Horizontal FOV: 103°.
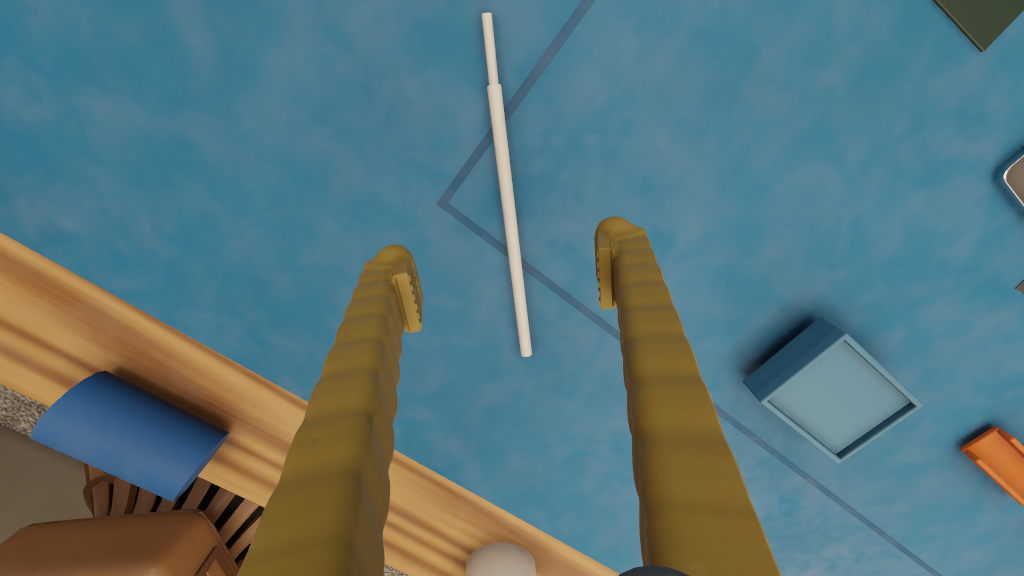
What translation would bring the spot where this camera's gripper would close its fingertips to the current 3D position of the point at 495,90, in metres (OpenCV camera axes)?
(-0.010, -0.149, 0.099)

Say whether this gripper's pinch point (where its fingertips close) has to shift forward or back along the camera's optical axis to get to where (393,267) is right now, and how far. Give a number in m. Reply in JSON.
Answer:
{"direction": "back", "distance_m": 0.026}

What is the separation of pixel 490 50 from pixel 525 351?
27.8cm

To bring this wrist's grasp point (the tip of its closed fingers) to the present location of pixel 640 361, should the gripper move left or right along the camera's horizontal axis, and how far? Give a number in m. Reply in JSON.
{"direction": "right", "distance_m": 0.038}

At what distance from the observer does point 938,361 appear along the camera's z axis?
0.451 meters

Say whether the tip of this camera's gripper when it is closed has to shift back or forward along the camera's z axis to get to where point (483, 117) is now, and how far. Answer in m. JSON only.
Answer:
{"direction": "forward", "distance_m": 0.118}

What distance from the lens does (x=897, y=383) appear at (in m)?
0.395

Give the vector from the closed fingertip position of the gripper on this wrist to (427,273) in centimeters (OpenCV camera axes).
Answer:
(-8.1, -0.2, 17.3)

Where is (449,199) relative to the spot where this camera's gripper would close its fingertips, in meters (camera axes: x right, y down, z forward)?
(-0.055, -0.070, 0.143)

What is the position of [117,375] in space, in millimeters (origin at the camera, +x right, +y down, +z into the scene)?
(-446, 99, 460)

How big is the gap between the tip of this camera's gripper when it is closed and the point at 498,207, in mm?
161

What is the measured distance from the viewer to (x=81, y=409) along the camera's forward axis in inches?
15.77

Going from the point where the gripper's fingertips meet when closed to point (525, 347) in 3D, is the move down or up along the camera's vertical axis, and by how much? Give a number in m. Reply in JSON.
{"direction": "down", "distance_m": 0.075}

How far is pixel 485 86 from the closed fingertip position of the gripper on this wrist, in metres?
0.192

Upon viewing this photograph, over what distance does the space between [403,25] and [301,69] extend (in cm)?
9.3

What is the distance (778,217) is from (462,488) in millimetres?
480

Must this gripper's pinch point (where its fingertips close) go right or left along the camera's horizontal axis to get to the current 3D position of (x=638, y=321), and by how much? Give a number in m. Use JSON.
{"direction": "right", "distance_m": 0.043}

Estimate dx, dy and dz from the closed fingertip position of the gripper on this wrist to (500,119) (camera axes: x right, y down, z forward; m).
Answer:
(-0.006, -0.129, 0.108)

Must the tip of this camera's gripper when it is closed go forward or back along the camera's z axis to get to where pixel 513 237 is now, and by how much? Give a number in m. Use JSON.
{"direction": "forward", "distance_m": 0.147}

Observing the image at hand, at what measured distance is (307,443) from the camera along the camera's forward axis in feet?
0.312
